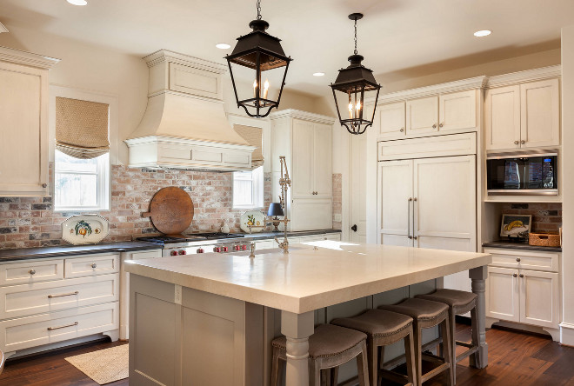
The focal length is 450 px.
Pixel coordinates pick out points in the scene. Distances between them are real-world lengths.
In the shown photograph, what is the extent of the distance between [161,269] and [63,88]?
2.75 metres

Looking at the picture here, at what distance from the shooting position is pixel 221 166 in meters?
5.15

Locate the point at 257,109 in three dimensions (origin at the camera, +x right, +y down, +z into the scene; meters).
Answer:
(-0.16, -0.46, 2.51)

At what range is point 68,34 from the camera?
431 centimetres

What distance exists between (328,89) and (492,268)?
10.8ft

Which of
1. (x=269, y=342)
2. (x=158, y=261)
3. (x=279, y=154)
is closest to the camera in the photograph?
(x=269, y=342)

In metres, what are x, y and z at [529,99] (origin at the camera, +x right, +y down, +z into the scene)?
(2.48, -0.96, 4.59)

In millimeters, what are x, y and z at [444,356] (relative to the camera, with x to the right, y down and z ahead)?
(1133, 1177, 3221)

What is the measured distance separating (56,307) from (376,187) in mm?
3769

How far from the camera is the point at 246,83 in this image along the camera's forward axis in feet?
19.7

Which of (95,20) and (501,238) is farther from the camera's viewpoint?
(501,238)

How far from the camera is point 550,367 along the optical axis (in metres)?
3.67

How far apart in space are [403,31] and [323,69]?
1.35 m

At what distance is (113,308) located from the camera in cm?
421

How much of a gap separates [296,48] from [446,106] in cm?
185

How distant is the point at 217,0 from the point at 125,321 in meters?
3.01

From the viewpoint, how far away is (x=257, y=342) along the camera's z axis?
230 cm

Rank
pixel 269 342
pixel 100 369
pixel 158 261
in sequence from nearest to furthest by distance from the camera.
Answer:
1. pixel 269 342
2. pixel 158 261
3. pixel 100 369

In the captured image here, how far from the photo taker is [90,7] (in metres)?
3.70

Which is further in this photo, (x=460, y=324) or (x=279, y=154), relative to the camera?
(x=279, y=154)

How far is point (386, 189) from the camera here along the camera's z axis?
5.61 meters

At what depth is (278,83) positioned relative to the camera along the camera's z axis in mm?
6078

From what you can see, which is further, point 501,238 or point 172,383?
point 501,238
